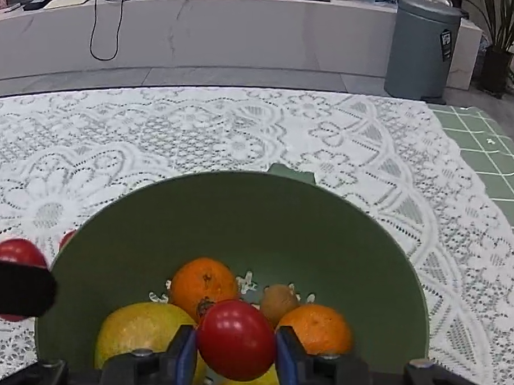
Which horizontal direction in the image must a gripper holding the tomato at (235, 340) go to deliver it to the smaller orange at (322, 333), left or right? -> Right
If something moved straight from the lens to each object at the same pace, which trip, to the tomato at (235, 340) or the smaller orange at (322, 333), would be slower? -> The smaller orange
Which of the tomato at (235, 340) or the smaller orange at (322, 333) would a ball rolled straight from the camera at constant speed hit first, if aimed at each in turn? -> The tomato
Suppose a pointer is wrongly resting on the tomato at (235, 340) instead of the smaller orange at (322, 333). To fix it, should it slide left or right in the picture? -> Right
